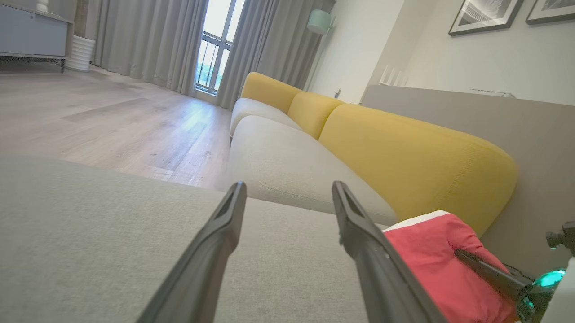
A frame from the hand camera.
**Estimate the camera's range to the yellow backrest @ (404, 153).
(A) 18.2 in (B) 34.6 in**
(B) 34.6 in

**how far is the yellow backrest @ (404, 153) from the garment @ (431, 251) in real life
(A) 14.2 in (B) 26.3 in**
(B) 26.3 in

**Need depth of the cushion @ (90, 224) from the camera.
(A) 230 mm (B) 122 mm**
(A) 230 mm

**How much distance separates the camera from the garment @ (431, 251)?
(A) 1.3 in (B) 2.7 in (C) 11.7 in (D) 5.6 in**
(C) 11.7 in

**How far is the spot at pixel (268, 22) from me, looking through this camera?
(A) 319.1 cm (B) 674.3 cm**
(A) 319.1 cm

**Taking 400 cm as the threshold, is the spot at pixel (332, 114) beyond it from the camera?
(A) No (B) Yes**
(A) No

